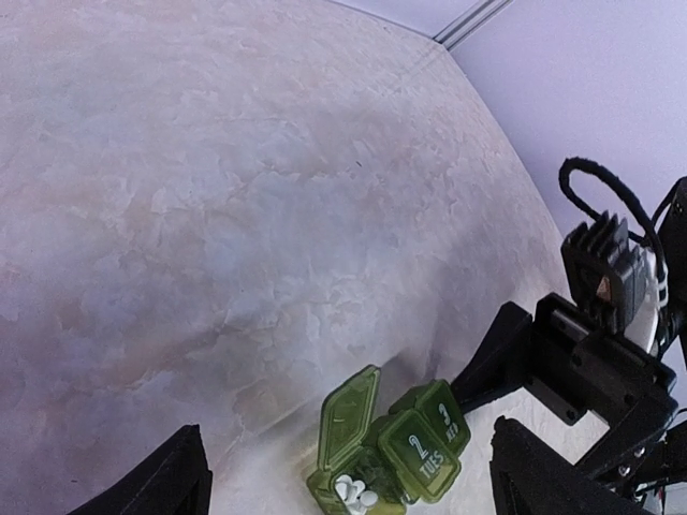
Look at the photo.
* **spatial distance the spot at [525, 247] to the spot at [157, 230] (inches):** 15
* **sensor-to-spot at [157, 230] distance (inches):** 6
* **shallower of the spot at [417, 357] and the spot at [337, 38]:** spot at [417, 357]
